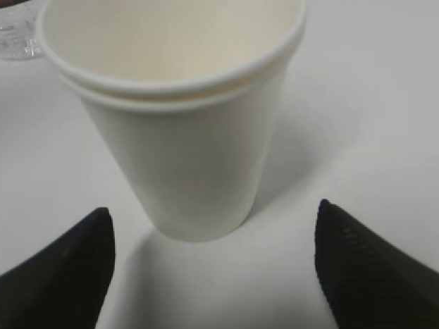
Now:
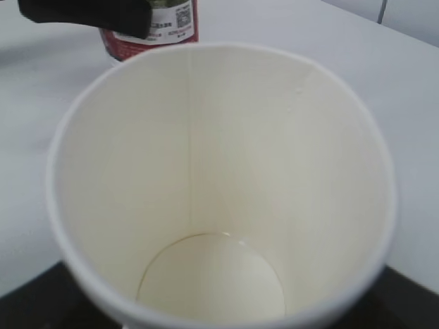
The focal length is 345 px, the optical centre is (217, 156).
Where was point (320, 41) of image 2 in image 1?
out of view
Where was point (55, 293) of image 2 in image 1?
on the gripper
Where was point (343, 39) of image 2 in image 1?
out of view
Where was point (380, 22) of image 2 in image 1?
out of view
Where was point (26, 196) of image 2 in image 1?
out of view
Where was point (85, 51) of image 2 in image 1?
out of view
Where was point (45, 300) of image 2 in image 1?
on the gripper
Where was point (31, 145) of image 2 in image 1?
out of view
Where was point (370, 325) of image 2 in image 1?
on the gripper
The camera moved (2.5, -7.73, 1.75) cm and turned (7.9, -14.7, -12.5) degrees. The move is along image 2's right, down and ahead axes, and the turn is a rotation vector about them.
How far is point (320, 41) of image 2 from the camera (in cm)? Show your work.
Same point in image 1: out of view, so can't triangulate
Depth by eye ~ 44.5 cm
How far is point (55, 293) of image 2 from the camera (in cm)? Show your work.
Same point in image 1: it moves with the camera, so can't triangulate
Depth by eye ~ 7.1 cm
